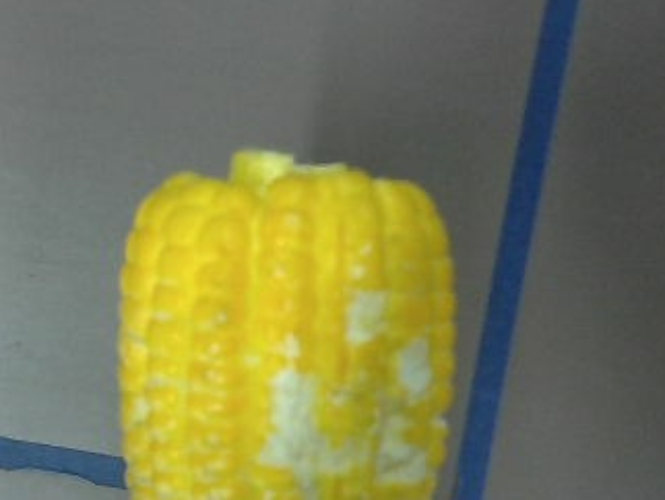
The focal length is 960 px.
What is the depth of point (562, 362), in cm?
30.2
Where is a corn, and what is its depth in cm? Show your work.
Pixel: (288, 302)
Edges: (127, 469), (434, 469)
Size in the image = 434 - 127 = 307 px
Real size: about 4.4 cm
Depth = focal length * real size / size in the image = 960 * 4.4 / 307 = 13.8 cm
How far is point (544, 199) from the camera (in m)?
0.30
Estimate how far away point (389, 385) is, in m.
0.13
